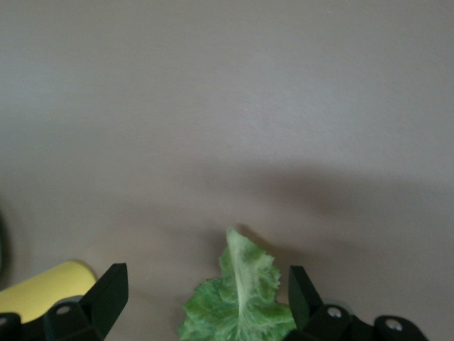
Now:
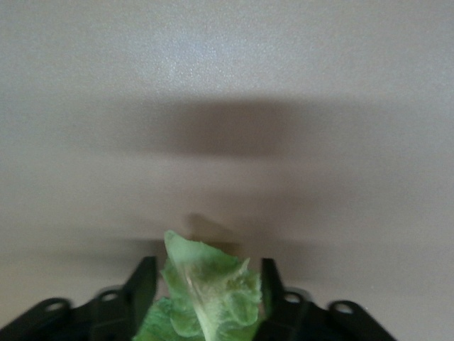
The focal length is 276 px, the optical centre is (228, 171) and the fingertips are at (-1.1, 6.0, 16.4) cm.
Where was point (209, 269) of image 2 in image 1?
[249, 255]
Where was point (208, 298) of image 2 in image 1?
[245, 275]
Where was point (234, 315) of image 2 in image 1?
[259, 293]
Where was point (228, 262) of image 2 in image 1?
[260, 255]
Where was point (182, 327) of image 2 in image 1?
[225, 296]
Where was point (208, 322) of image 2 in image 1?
[243, 294]
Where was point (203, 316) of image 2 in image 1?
[240, 290]
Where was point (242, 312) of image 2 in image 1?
[265, 293]
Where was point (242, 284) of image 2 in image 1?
[267, 273]
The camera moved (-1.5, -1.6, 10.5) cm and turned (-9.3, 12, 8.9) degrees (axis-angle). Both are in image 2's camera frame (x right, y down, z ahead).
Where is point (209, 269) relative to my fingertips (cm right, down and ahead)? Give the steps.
Same point in image 1: (249, 255)
Lens distortion: small
Without the rotation = (249, 255) rotated by (9.3, -12, -8.9) degrees = (200, 208)
Disparity in y = 208 - 269 = -61 px
Pixels from centre = 208 - 171 = 37 px
Depth = (focal length · move down - pixels from centre · move ahead) / disparity = (276 · (-1.6) - 37 · 10.5) / (-61) = (-441.6 - 388.5) / (-61) = -830.1 / (-61) = 13.6 cm
Right of the camera = (x - centre x) · depth / focal length = (209 - 228) · 13.6 / 276 = -0.9 cm
Down from the camera = (y - centre y) · depth / focal length = (269 - 171) · 13.6 / 276 = 4.8 cm
From the fingertips = (right, down, depth) - fingertips = (-0.9, 4.8, 13.6) - (-1.1, 6.0, 16.4) = (0.2, -1.2, -2.8) cm
Would closing now pinch that exact spot? maybe
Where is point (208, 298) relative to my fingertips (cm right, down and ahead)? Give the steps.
Same point in image 1: (245, 275)
Lens distortion: small
Without the rotation = (245, 275) rotated by (9.3, -12, -8.9) degrees = (199, 227)
Disparity in y = 227 - 298 = -71 px
Pixels from centre = 227 - 171 = 56 px
Depth = (focal length · move down - pixels from centre · move ahead) / disparity = (276 · (-1.6) - 56 · 10.5) / (-71) = (-441.6 - 588) / (-71) = -1029.6 / (-71) = 14.5 cm
Right of the camera = (x - centre x) · depth / focal length = (208 - 228) · 14.5 / 276 = -1.1 cm
Down from the camera = (y - centre y) · depth / focal length = (298 - 171) · 14.5 / 276 = 6.7 cm
From the fingertips = (right, down, depth) - fingertips = (-1.1, 6.7, 14.5) - (-1.1, 6.0, 16.4) = (0.0, 0.7, -1.9) cm
Would closing now pinch that exact spot? yes
